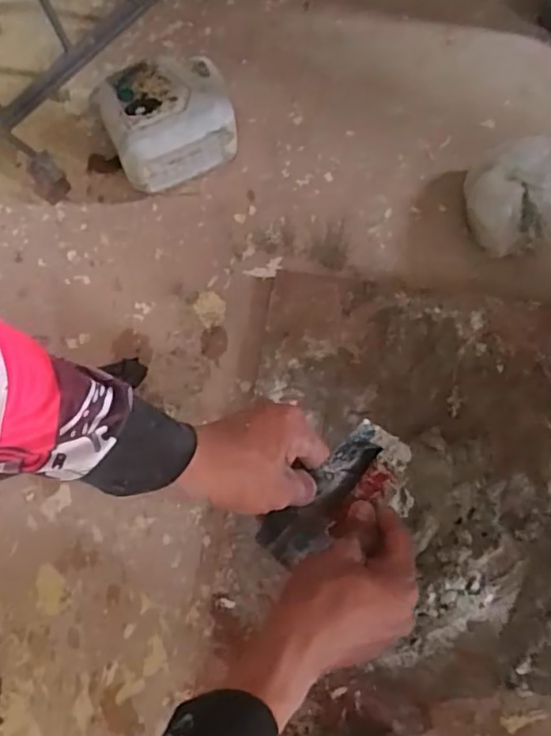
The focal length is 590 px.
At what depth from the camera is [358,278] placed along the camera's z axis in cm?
73.6

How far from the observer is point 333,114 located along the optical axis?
0.838 meters

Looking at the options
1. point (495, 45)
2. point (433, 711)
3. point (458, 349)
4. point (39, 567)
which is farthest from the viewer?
point (495, 45)

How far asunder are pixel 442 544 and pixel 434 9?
81.2 cm

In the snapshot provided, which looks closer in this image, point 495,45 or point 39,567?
point 39,567

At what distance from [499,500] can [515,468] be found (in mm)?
46

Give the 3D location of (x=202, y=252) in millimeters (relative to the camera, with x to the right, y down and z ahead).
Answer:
(-94, -150, 764)

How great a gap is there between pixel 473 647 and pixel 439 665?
0.038 meters

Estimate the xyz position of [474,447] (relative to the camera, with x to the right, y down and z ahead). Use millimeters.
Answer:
(210, 83, 626)

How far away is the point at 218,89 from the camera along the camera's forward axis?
2.565ft

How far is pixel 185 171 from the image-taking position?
2.533ft

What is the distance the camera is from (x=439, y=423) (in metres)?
0.670

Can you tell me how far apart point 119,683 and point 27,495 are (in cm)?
22.0

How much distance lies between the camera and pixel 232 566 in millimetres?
614

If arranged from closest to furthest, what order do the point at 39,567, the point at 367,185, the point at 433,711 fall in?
the point at 433,711 < the point at 39,567 < the point at 367,185

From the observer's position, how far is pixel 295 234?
78.0 cm

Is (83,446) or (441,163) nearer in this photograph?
(83,446)

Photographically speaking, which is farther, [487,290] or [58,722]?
[487,290]

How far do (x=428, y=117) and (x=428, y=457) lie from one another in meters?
0.510

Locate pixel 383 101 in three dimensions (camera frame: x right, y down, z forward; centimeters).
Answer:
(15.4, -38.2, 84.9)

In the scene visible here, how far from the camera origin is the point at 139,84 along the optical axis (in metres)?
0.733

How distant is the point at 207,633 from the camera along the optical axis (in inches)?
23.73

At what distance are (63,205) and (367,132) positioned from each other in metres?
0.429
